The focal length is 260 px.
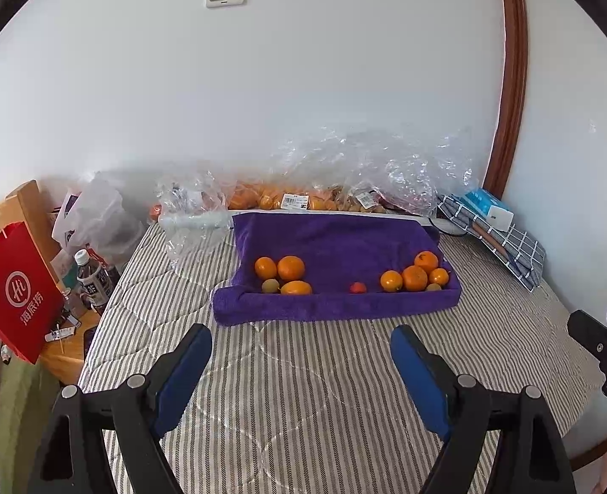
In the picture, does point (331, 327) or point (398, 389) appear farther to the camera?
point (331, 327)

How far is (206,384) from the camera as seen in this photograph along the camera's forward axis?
0.248 meters

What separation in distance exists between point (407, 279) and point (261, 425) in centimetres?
28.1

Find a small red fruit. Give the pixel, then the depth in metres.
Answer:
[357, 287], 0.360 metres

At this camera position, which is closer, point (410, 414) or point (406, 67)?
point (410, 414)

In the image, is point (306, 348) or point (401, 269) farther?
point (401, 269)

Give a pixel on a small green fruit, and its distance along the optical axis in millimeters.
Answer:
(269, 286), 353 millimeters

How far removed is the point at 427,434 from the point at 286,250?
34.9 cm

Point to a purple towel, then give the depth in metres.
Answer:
(339, 243), 0.469 metres

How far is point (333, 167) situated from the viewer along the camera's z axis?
582 millimetres

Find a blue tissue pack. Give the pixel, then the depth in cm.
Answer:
(490, 213), 50.0 cm

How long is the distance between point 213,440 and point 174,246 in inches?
12.20

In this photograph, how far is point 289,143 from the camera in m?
0.560

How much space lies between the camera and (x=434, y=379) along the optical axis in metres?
0.071

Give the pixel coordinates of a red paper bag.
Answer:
(13, 293)

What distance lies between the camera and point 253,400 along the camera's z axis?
0.781 feet

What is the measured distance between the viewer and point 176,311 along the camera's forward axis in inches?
12.95

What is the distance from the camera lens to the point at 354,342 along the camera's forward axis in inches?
12.23

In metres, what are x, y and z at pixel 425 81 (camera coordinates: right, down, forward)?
(0.310, -0.423, 0.514)

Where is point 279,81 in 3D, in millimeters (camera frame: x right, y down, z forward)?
(-52, -369, 496)

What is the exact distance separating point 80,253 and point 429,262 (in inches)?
24.53

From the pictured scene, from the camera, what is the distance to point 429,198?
0.505m
